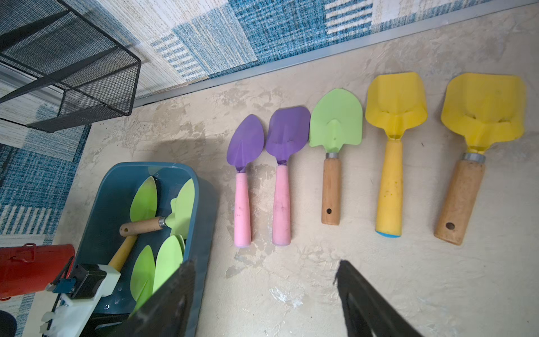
Q: If the camera pans left, will the yellow scoop at 395,113 drift toward the middle of the frame?
A: No.
Q: To fix the centring error on the yellow scoop at 395,113, should the camera be rotated right or left?
A: Right.
Q: With respect to the light green shovel at 337,113, does a rightward slide of the gripper in the camera image move it away from it or toward it?
A: Toward it.
